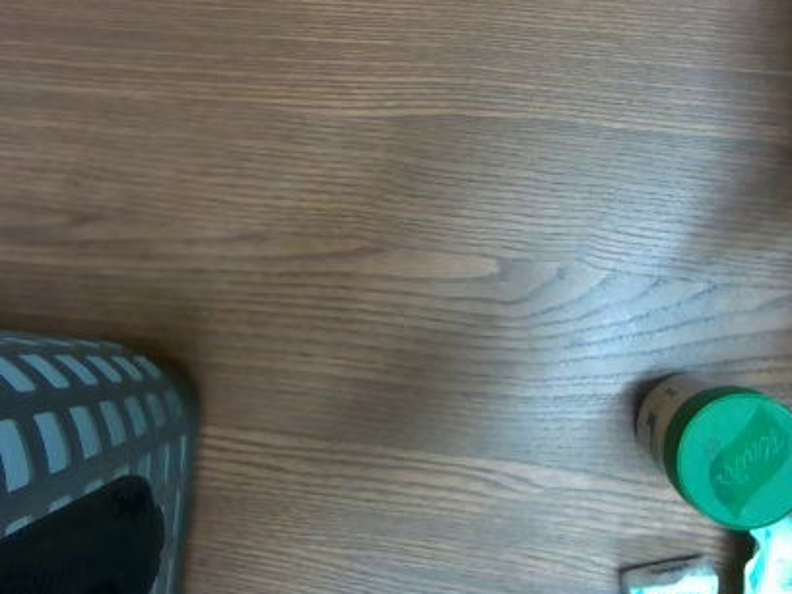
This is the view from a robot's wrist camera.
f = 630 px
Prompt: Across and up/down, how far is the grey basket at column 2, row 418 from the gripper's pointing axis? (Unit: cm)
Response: The gripper should go 15.0 centimeters to the left and 5.4 centimeters down.

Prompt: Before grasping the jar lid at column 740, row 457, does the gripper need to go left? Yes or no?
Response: No.

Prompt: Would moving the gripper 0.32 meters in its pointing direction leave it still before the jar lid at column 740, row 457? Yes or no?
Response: No.

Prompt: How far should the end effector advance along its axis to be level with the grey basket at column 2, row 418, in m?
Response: The grey basket at column 2, row 418 is 0.092 meters ahead.

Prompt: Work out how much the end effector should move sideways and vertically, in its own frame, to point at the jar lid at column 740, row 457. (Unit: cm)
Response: In the tool frame, pointing the fingers straight at the jar lid at column 740, row 457 calls for a shift of 12.9 centimeters to the right and 12.9 centimeters down.

